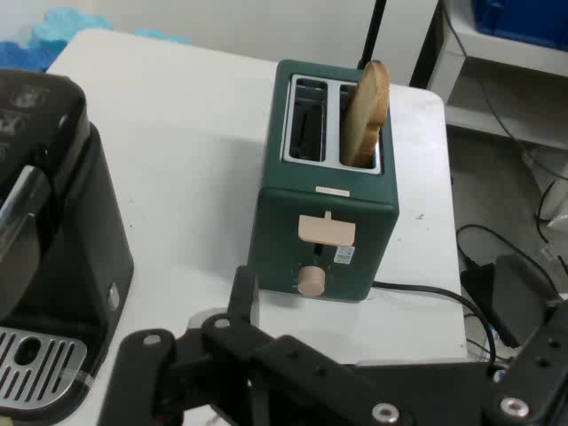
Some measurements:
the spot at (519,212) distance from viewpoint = 59 inches
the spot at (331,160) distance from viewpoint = 20 inches
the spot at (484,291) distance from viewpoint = 50 inches
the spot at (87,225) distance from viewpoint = 16 inches
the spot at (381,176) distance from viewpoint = 19 inches
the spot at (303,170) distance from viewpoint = 19 inches
